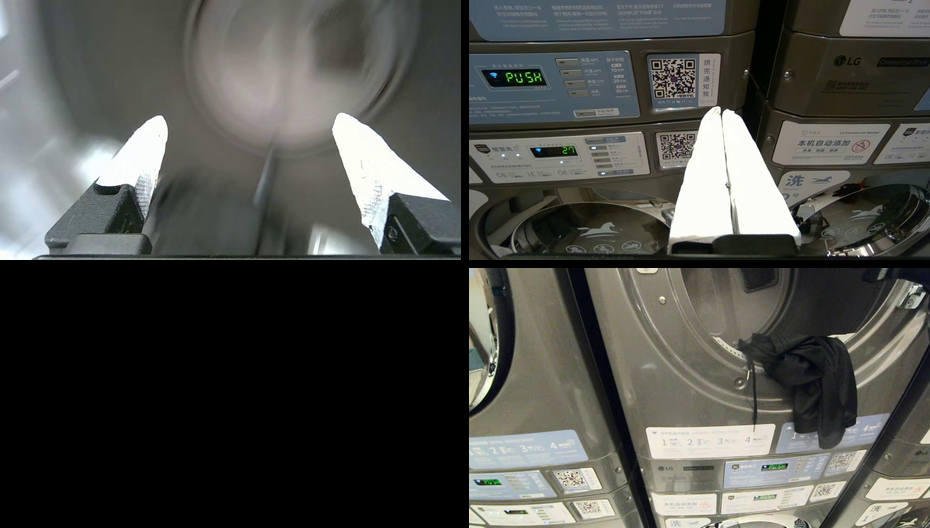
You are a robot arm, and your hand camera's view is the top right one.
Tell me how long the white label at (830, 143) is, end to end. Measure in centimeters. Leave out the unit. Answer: 19.5
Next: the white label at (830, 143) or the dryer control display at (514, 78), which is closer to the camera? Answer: dryer control display
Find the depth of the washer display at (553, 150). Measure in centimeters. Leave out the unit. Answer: 39.6
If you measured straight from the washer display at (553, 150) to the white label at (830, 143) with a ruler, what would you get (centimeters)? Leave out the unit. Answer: 49.1
